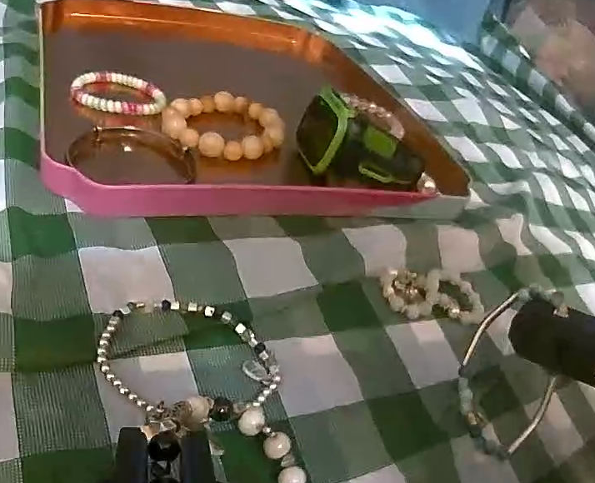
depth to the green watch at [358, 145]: 26 cm
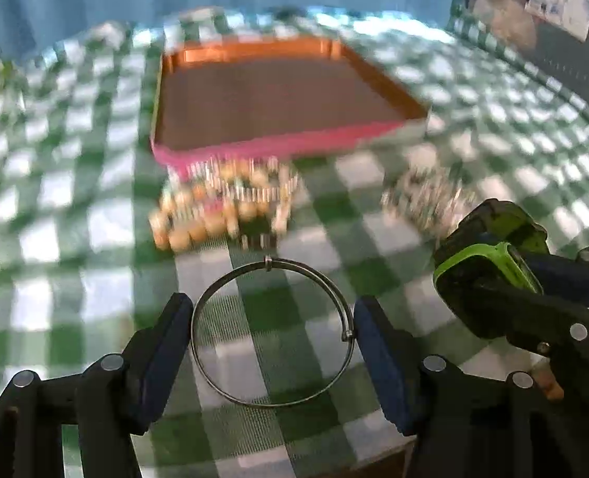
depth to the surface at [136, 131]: 25 cm
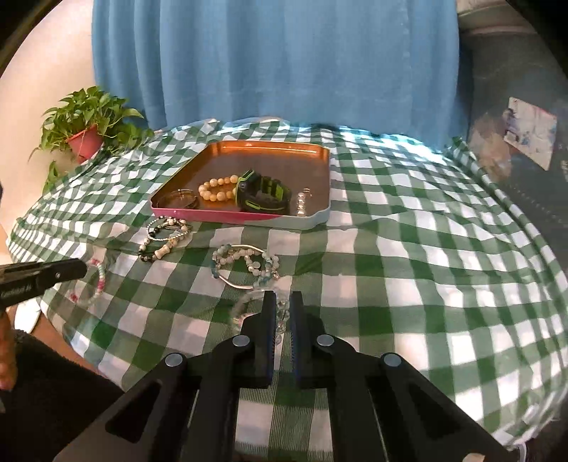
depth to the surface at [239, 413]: 11 cm
